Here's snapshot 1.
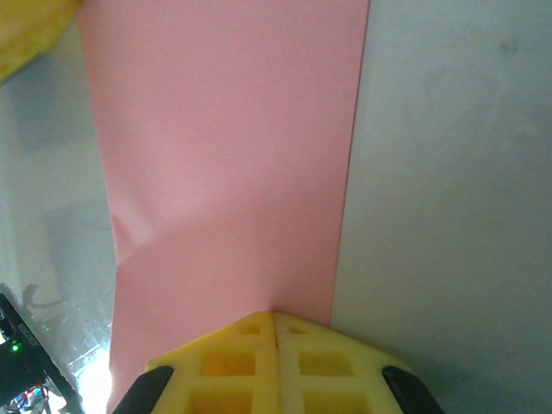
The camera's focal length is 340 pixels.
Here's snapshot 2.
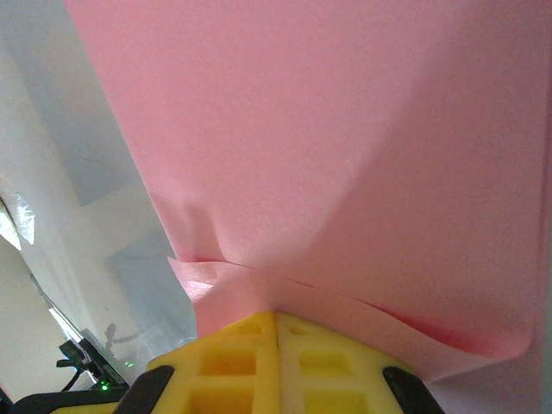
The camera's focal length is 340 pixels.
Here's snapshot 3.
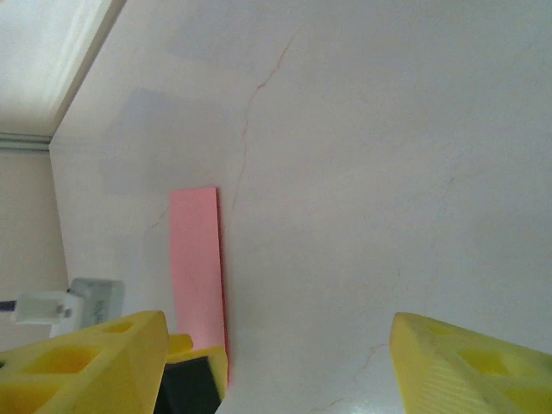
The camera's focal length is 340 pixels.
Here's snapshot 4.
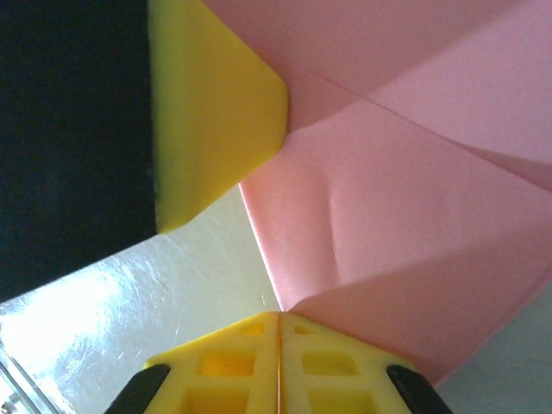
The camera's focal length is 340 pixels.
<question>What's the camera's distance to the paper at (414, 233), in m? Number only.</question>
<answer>0.071</answer>
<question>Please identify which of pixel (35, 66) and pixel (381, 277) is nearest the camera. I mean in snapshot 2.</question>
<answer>pixel (381, 277)</answer>
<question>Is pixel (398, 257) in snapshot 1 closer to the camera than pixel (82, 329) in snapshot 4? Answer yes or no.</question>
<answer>yes</answer>
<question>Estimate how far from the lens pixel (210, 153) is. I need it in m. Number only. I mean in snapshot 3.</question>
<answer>0.327</answer>
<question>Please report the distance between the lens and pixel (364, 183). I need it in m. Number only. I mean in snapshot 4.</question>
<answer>0.073</answer>
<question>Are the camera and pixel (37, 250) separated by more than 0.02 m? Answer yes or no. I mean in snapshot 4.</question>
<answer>yes</answer>
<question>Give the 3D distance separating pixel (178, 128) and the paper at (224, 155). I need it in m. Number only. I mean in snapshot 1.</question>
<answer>0.019</answer>
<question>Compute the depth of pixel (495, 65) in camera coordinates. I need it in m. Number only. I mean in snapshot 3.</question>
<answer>0.161</answer>
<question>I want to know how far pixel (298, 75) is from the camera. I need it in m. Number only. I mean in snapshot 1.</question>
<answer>0.068</answer>
